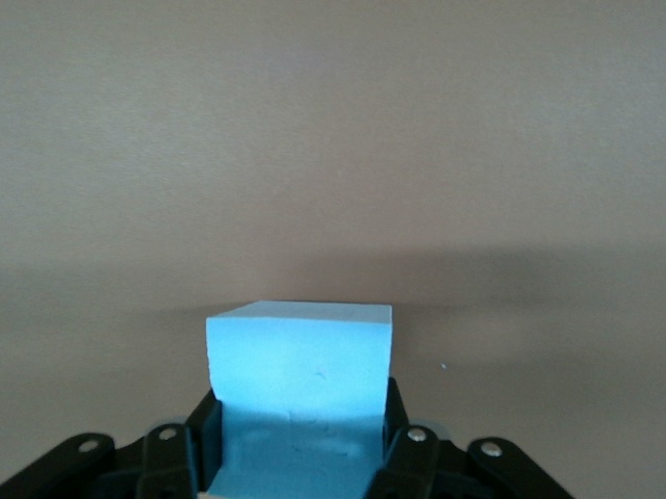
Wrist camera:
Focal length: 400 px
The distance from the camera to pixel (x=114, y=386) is 8.0 in.
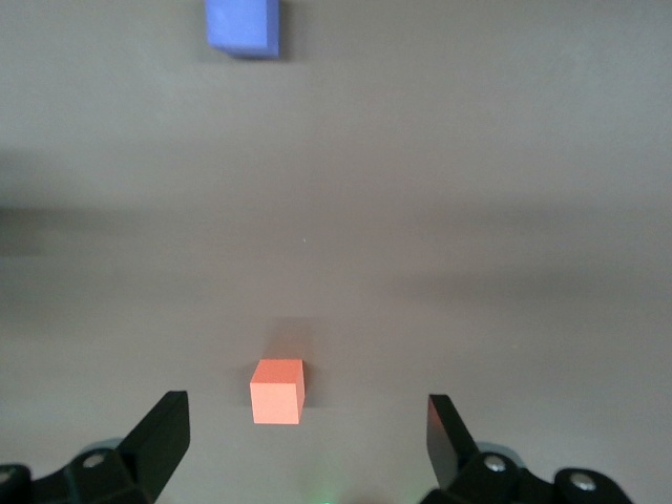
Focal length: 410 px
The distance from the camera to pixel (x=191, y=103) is 18.6 in.
